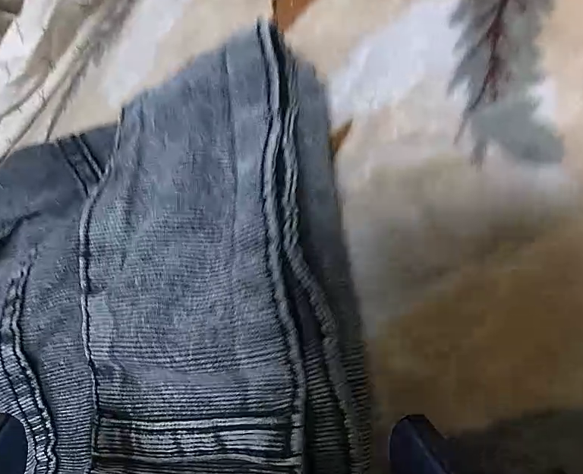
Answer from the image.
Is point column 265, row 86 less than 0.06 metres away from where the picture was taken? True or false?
false
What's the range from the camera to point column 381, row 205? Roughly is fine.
Around 14 centimetres.
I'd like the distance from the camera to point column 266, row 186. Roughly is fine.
About 13 centimetres.
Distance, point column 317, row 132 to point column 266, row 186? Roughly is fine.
Roughly 4 centimetres in a straight line.
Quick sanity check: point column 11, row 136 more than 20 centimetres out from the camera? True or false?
true
